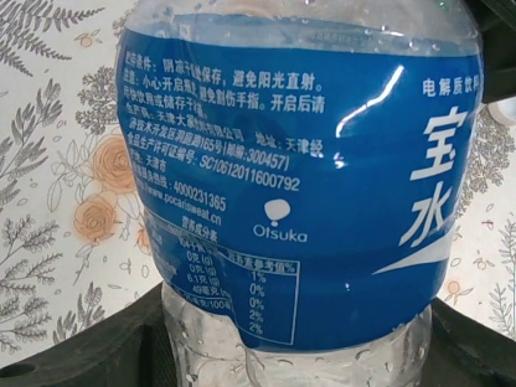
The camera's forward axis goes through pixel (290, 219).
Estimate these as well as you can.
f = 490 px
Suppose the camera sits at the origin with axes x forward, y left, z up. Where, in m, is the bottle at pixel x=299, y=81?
(0.060, -0.001, 0.017)
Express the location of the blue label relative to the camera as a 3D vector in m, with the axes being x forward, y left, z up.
(0.063, -0.001, 0.006)
